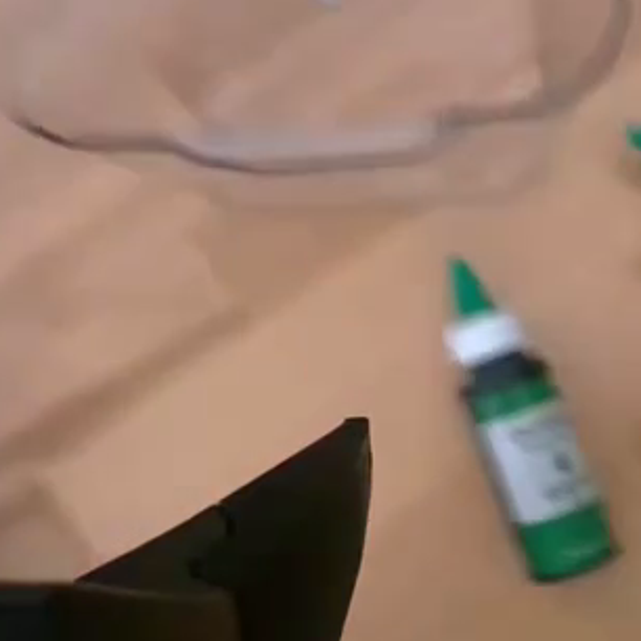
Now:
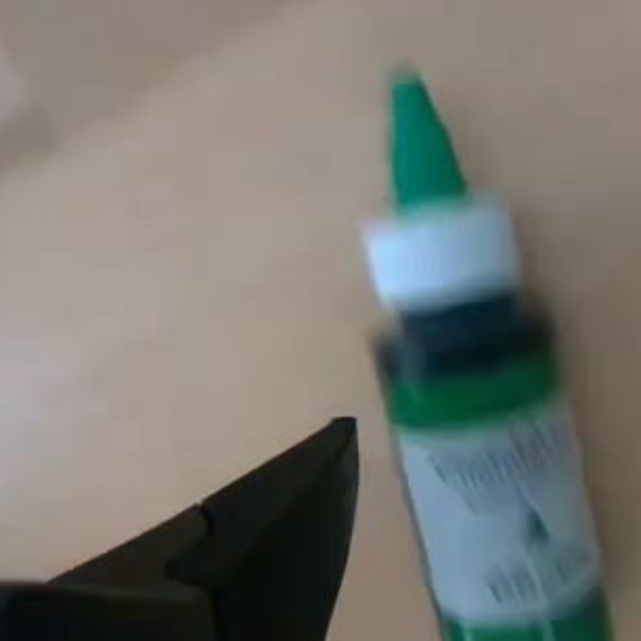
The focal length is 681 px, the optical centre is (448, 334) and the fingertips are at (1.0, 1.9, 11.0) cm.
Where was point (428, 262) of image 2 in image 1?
[482, 340]
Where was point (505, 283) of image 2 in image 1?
[518, 345]
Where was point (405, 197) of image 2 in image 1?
[465, 312]
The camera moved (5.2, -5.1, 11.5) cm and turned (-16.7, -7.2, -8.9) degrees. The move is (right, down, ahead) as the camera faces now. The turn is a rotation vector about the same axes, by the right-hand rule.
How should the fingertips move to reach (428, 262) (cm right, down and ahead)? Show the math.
In image 1: (482, 340)
Lens distortion: small
With the camera's turn undone = (482, 340) rotated by (16.7, 7.2, 8.9) degrees = (587, 148)
Parallax in x = 587 − 428 = 159 px
Pixels from centre = 587 − 448 = 139 px
Depth = (focal length × move right − pixels from centre × move ahead) / parallax = (681 × 5.2 − 139 × 11.5) / 159 = (3541.2 − 1598.5) / 159 = 1942.7 / 159 = 12.2 cm
Right of the camera = (x − centre x) × depth / focal length = (428 − 448) × 12.2 / 681 = -0.4 cm
Down from the camera = (y − centre y) × depth / focal length = (262 − 334) × 12.2 / 681 = -1.3 cm
From the fingertips = (right, down, depth) − fingertips = (-0.4, -1.3, 12.2) − (1.0, 1.9, 11.0) = (-1.4, -3.2, 1.2) cm
Is that point where the fingertips would close? no
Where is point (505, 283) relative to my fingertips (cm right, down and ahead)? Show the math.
In image 1: (518, 345)
Lens distortion: small
With the camera's turn undone = (518, 345) rotated by (16.7, 7.2, 8.9) degrees = (624, 159)
Parallax in y = 159 − 283 = -124 px
Pixels from centre = 159 − 334 = -175 px
Depth = (focal length × move down − pixels from centre × move ahead) / parallax = (681 × (-5.1) − (-175) × 11.5) / (-124) = (-3473.1 − (-2012.5)) / (-124) = -1460.6 / (-124) = 11.8 cm
Right of the camera = (x − centre x) × depth / focal length = (505 − 448) × 11.8 / 681 = 1.0 cm
Down from the camera = (y − centre y) × depth / focal length = (283 − 334) × 11.8 / 681 = -0.9 cm
From the fingertips = (right, down, depth) − fingertips = (1.0, -0.9, 11.8) − (1.0, 1.9, 11.0) = (0.0, -2.8, 0.8) cm
Is that point where the fingertips would close? no
